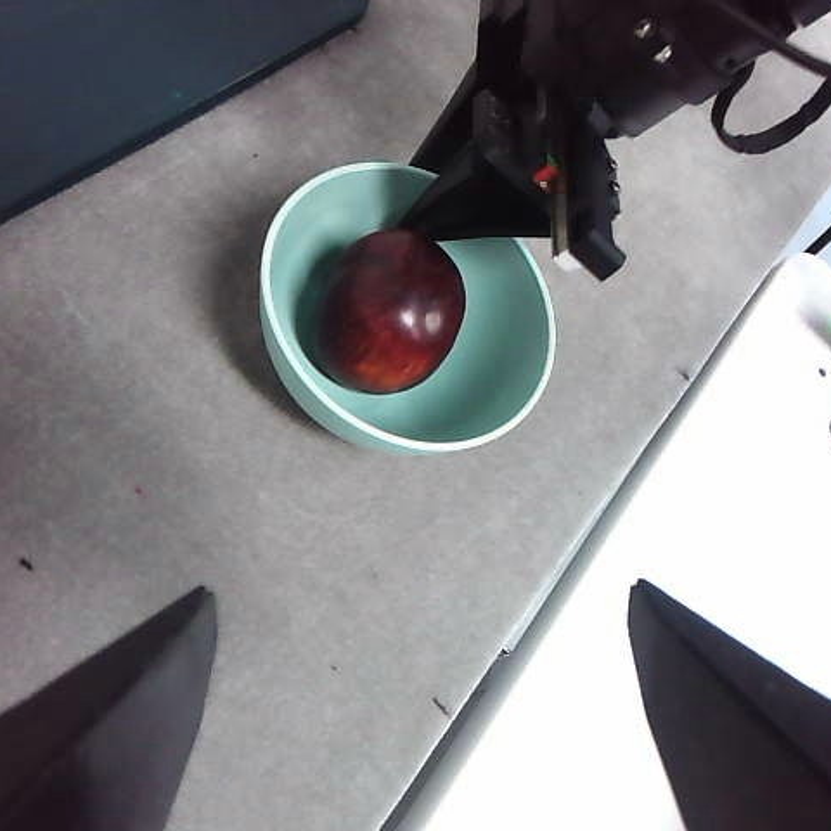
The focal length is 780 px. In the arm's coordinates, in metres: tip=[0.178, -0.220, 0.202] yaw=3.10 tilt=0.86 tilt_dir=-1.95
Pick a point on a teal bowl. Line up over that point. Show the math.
Teal bowl: at (497, 373)
Where the gripper would land: (247, 706)
Offset right in the picture ≈ 0.087 m
Offset up in the picture ≈ 0.129 m
Picture right, in the arm's axes = (cos(yaw), sin(yaw)) = (cos(3.10), sin(3.10)) = (-0.999, 0.042)
Picture up, in the arm's axes = (-sin(yaw), cos(yaw)) = (-0.042, -0.999)
Move = offset right × picture right + offset up × picture up = 0.087 × (-0.999, 0.042) + 0.129 × (-0.042, -0.999) = (-0.092, -0.125) m
Target = tip + move = (0.178, -0.220) + (-0.092, -0.125) = (0.086, -0.345) m
Distance to move = √((-0.092)² + (-0.125)²) = 0.155 m
Lined up before moving (within 0.02 m)? 0.155 ≥ 0.02, so no
